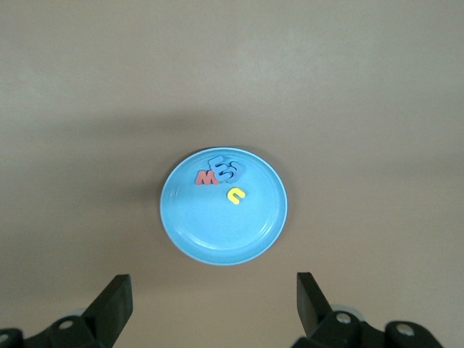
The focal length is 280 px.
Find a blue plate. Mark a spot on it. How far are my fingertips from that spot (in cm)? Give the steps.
Where the fingertips would meet: at (215, 277), depth ≈ 16.4 cm
Blue plate: at (225, 221), depth ≈ 46.8 cm
Ahead = object depth − fingertip depth = 46.8 − 16.4 = 30.4 cm
Right of the fingertips ≈ -0.4 cm
Down from the fingertips ≈ 1.7 cm
Distance = √(ahead² + right² + down²) = √(30.4² + (-0.4)² + 1.7²) = 30.5 cm
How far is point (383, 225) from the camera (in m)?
0.483
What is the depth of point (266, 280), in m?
0.505
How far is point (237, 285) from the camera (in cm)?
50.6
